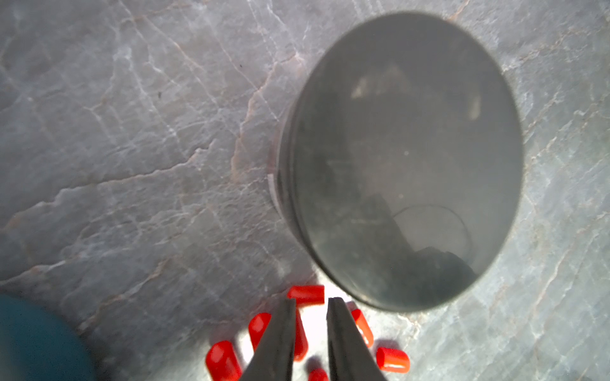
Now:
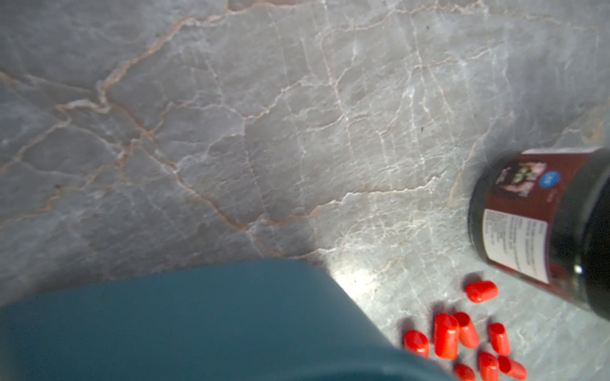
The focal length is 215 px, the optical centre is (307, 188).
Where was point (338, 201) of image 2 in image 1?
[49, 202]
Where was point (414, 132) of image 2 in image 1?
[148, 100]
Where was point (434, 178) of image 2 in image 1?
[198, 151]
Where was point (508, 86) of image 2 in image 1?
[281, 24]
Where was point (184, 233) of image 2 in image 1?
out of view
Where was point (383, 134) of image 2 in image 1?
[97, 109]
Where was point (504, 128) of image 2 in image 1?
[291, 75]
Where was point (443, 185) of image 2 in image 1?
[217, 156]
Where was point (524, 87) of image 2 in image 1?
[306, 22]
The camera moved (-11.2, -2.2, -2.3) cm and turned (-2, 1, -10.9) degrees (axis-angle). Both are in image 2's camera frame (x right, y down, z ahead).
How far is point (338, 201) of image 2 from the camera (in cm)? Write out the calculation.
Same point in image 1: (49, 202)
Lens distortion: small
With the camera's turn undone = (49, 202) rotated by (2, -1, 10.9) degrees = (42, 144)
Disparity in x = 42 - 338 = -296 px
Pixels from centre = 42 - 307 = -265 px
Depth = (focal length * move right - pixels from centre * move ahead) / disparity = (215 * (-11.2) - (-265) * (-2.3)) / (-296) = (-2408 - 609.5) / (-296) = -3017.5 / (-296) = 10.2 cm
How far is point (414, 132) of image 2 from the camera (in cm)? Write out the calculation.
Same point in image 1: (148, 100)
Lens distortion: small
With the camera's turn undone = (148, 100) rotated by (2, -1, 10.9) degrees = (160, 60)
Disparity in x = 160 - 414 = -254 px
Pixels from centre = 160 - 307 = -147 px
Depth = (focal length * move right - pixels from centre * move ahead) / disparity = (215 * (-11.2) - (-147) * (-2.3)) / (-254) = (-2408 - 338.1) / (-254) = -2746.1 / (-254) = 10.8 cm
